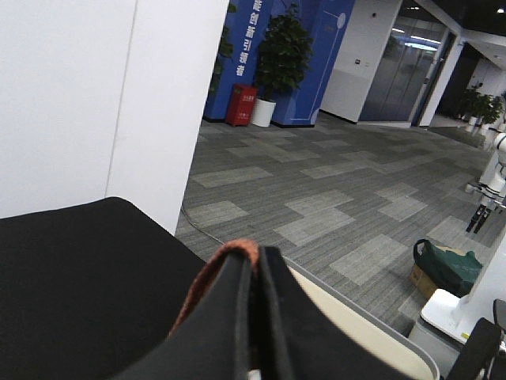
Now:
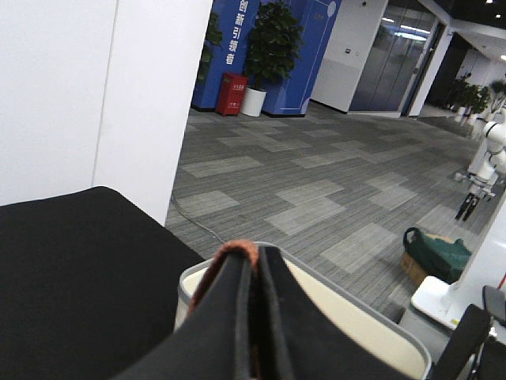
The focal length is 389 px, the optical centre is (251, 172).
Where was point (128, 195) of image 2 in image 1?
[140, 205]
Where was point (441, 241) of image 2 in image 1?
[452, 253]
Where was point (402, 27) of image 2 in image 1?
[412, 37]
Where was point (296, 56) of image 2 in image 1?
[306, 67]
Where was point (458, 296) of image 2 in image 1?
[469, 309]
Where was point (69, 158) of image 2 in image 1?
[83, 170]
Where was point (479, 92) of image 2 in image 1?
[491, 102]
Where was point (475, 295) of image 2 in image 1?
[486, 309]
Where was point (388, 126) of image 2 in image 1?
[398, 136]
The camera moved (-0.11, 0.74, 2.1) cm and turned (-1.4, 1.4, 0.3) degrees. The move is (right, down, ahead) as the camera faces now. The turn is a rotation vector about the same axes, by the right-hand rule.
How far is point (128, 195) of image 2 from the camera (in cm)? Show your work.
In image 1: (140, 205)
Lens distortion: small
Corrected for the turn = (140, 205) rotated by (1.4, -1.4, -0.3) degrees = (130, 196)
Parallax in x = 130 - 128 = 2 px, too small to triangulate
Estimated depth ≈ 138.2 cm
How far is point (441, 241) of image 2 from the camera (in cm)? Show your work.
In image 1: (452, 253)
Lens distortion: small
Corrected for the turn = (452, 253) rotated by (1.4, -1.4, -0.3) degrees = (440, 241)
Parallax in x = 440 - 441 = -1 px, too small to triangulate
Estimated depth ≈ 258.3 cm
